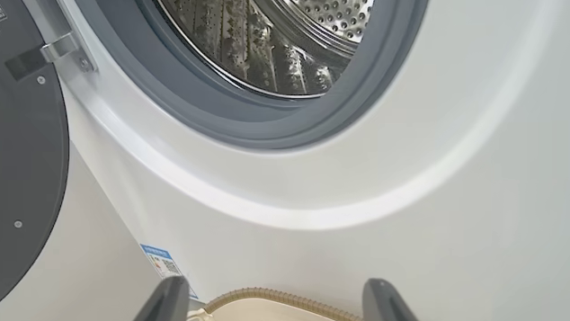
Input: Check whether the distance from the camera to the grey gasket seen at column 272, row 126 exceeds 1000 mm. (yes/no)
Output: No
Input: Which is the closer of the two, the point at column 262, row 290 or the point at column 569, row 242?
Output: The point at column 569, row 242, it seems.
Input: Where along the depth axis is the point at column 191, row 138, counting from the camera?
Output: Maybe 474 mm.
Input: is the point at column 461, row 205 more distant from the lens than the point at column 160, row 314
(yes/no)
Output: Yes
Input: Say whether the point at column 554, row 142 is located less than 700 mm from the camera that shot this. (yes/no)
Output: Yes
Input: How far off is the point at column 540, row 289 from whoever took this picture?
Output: Roughly 327 mm from the viewpoint.
